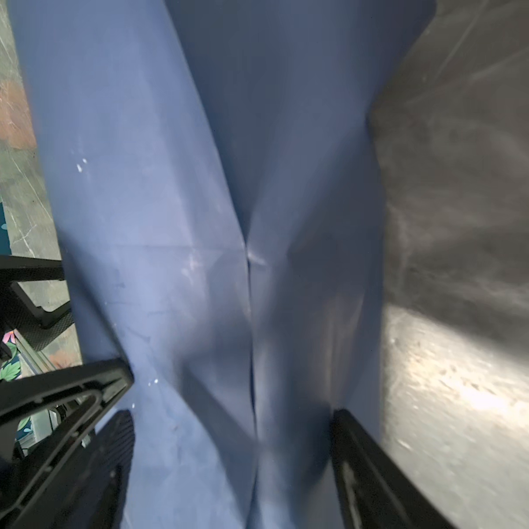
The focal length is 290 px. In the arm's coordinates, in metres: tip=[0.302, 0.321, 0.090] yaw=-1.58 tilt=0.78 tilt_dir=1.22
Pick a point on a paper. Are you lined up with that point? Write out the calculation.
Paper: pixel (175, 229)
Spot straight below the gripper: (225, 423)
Offset right in the image ~ -0.008 m
Offset up in the image ~ 0.059 m
Image right, in the arm's axes = (cos(yaw), sin(yaw)) = (cos(-1.58), sin(-1.58)) = (-0.009, -1.000)
Image up, in the arm's axes = (-sin(yaw), cos(yaw)) = (1.000, -0.009)
Move = offset right * image right + offset up * image up = -0.008 * (-0.009, -1.000) + 0.059 * (1.000, -0.009) = (0.059, 0.007) m
Goal = tip + move = (0.302, 0.321) + (0.059, 0.007) = (0.361, 0.328) m
Distance to move = sqrt(0.059**2 + 0.007**2) = 0.059 m
Lined up (within 0.02 m)? 0.059 >= 0.02, so no
